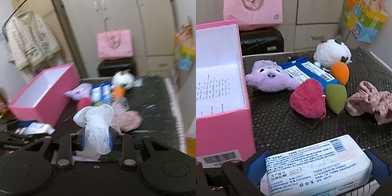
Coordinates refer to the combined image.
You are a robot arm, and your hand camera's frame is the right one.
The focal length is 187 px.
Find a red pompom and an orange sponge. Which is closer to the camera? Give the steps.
Red pompom: at (309, 98), depth ≈ 29.5 cm
Orange sponge: at (340, 72), depth ≈ 38.5 cm
Comparison: 29.5 < 38.5
Answer: red pompom
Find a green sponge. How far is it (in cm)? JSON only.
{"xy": [336, 98], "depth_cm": 31.7}
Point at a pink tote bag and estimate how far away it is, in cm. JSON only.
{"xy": [253, 5], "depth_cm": 82.3}
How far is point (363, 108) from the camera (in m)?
0.310
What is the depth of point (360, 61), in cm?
50.4
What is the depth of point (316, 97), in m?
0.298
